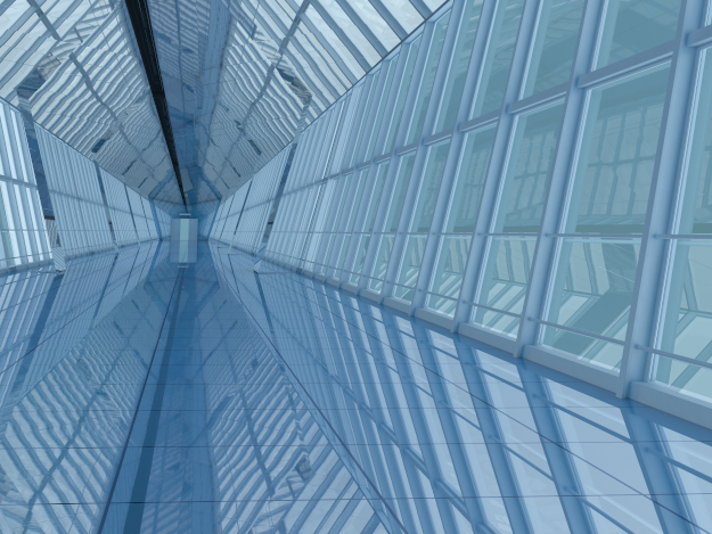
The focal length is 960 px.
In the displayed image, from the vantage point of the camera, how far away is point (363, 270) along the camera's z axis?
1653cm

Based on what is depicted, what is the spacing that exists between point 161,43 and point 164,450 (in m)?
10.1

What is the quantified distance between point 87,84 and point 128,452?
16365 mm

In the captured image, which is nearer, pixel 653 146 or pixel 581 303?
pixel 581 303

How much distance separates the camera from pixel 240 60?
55.9 feet

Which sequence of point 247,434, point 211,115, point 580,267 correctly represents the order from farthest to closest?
point 580,267 → point 211,115 → point 247,434

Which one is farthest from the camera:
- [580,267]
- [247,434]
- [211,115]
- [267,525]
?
[580,267]

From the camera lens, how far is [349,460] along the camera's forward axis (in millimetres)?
4784

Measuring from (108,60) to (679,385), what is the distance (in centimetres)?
2313

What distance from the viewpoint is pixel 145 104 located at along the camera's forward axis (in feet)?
70.0

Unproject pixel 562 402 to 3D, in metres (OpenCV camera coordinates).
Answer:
(1.20, 0.73, 6.45)

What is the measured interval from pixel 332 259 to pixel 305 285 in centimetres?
134

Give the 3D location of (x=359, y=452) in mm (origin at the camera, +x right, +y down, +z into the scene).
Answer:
(4, 779, 4951)

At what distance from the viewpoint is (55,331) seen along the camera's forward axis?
10079mm

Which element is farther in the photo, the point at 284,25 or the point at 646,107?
the point at 646,107

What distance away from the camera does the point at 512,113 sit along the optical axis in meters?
10.6

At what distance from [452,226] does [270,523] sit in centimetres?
2176

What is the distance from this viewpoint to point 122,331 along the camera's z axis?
10180 mm

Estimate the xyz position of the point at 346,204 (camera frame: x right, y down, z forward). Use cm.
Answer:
(-18, -122, 2049)

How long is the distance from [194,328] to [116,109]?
14350 millimetres

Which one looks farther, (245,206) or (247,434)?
(245,206)

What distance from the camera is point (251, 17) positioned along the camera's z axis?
13351 mm

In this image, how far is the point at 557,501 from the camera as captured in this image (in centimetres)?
419
